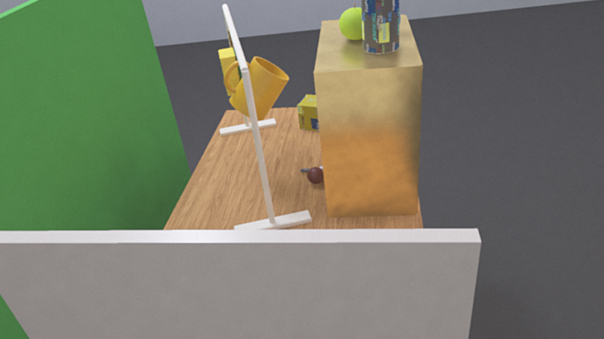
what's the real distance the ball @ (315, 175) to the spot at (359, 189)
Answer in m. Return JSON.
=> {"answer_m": 0.155}
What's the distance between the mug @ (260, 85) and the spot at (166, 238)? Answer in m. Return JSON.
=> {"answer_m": 0.507}
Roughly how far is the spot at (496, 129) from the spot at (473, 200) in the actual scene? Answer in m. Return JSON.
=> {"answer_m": 0.644}
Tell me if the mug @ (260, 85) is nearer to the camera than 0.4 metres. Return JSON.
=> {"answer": false}
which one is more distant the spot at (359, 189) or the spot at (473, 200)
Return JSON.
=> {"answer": "spot at (473, 200)"}
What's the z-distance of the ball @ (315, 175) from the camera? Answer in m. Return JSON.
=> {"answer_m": 1.089}
